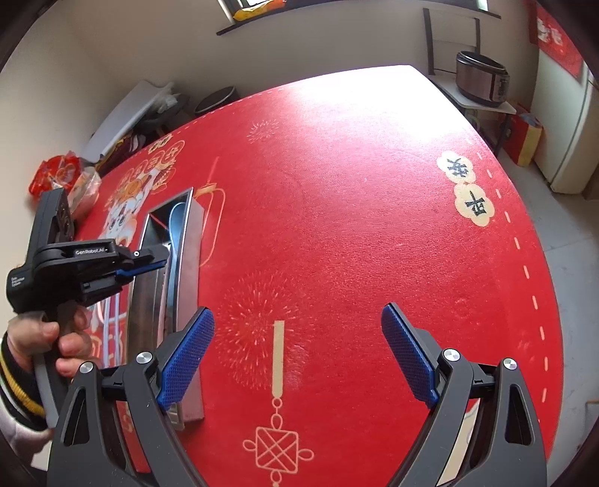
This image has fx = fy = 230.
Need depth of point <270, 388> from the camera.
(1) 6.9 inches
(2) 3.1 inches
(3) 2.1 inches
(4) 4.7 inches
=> 1
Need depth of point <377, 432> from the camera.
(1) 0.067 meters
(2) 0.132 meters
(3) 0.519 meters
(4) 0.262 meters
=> 2
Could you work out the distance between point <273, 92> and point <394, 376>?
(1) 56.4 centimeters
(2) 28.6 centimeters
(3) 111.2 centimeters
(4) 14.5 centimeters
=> 1
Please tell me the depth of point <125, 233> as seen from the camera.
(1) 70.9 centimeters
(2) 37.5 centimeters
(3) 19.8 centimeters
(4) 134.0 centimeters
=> 2
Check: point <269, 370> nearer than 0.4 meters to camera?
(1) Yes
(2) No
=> 1
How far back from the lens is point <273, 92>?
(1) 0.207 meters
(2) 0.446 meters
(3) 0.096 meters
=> 2
